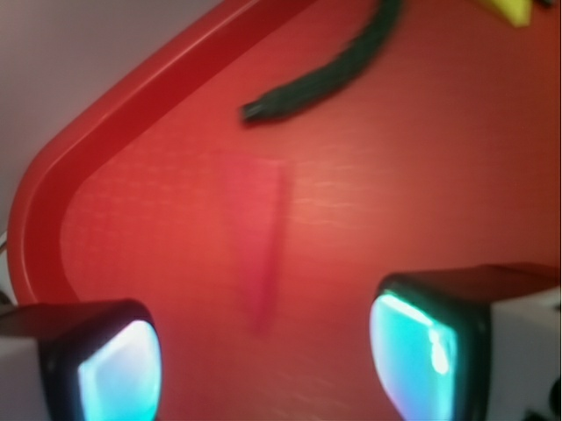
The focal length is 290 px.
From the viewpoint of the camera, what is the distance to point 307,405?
118mm

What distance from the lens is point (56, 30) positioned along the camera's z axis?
0.09 meters

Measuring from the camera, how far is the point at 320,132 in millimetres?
127

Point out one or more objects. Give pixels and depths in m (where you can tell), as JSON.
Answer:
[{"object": "dark rope", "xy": [333, 76]}, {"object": "wedge", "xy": [255, 238], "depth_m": 0.126}]

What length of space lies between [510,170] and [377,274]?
74 mm

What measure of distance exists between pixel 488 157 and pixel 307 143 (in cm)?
7.8

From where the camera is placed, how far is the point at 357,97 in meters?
0.13

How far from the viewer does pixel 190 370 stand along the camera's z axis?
12.5 cm

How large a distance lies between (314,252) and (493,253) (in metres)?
0.07

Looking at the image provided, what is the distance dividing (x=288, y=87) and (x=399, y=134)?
2.05 inches

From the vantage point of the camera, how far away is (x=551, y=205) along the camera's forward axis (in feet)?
0.37

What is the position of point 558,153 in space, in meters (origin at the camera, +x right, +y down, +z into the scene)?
(0.131, -0.027, 0.115)

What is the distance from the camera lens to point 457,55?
0.12 m

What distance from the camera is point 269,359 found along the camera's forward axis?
121 mm

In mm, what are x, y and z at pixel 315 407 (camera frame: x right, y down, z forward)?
(21, 81, 118)
